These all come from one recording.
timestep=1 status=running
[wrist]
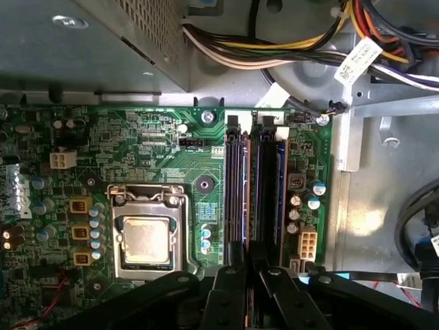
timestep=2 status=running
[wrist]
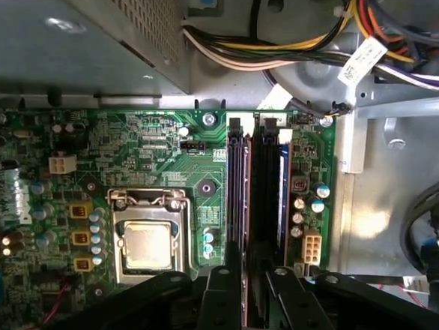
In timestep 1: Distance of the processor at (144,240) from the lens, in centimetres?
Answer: Approx. 19.5 cm
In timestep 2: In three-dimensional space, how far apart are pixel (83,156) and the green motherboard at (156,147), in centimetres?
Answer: Approx. 4.7 cm
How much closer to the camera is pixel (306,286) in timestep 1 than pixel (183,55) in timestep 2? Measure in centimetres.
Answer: 5.7 cm
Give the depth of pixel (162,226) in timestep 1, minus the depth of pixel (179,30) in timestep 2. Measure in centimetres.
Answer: 4.0 cm
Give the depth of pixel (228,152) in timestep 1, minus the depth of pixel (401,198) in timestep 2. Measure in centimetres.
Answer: -2.7 cm
